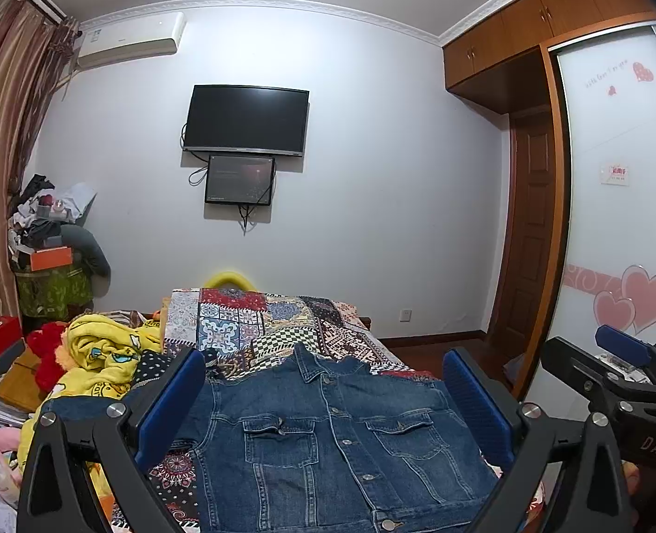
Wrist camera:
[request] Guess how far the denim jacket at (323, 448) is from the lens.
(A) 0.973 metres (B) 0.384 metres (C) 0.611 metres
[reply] (B) 0.384 metres
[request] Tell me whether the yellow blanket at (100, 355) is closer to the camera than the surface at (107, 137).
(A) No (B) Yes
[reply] (B) Yes
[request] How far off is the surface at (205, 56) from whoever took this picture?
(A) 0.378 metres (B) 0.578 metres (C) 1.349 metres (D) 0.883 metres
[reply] (C) 1.349 metres
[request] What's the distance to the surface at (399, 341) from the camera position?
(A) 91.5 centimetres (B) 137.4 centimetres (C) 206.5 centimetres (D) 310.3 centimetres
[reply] (C) 206.5 centimetres
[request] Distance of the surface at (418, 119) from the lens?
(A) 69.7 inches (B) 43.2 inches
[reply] (A) 69.7 inches
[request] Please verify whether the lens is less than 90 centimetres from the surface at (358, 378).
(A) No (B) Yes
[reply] (B) Yes
